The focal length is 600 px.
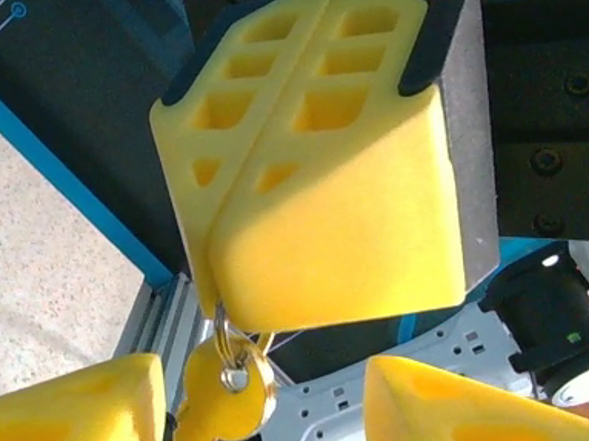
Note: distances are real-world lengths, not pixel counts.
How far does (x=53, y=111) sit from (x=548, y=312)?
561 millimetres

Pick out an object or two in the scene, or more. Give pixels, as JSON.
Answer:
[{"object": "key", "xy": [219, 400]}]

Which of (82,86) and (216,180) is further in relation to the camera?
(82,86)

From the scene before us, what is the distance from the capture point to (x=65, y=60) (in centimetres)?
65.6

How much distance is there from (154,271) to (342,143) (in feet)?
2.33

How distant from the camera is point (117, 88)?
671 millimetres

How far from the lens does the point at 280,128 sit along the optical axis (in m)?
0.09

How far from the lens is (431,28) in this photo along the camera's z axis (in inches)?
3.66

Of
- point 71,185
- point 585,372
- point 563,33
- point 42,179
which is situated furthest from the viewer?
point 71,185

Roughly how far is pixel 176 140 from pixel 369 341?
784mm

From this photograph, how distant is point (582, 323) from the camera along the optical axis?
422 millimetres

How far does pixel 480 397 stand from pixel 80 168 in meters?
0.71

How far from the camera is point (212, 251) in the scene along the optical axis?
0.08m

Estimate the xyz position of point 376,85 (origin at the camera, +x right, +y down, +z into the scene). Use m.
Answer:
(0.012, -0.020, 0.088)

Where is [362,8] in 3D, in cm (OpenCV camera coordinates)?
(1.2, -3.8, 10.5)

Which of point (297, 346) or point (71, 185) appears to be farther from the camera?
point (297, 346)

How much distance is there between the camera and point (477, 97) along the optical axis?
104mm

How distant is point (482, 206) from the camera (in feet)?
0.36
